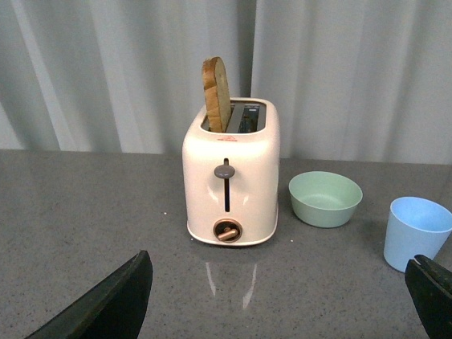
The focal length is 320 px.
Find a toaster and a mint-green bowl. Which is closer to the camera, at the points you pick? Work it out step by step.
Toaster: pixel (230, 166), depth: about 37.8 cm
Mint-green bowl: pixel (325, 198), depth: about 57.7 cm
Depths: 37.8 < 57.7
Closer: toaster
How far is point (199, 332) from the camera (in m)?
0.35
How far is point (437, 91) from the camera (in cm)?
63.2
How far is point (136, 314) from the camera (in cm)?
9.0
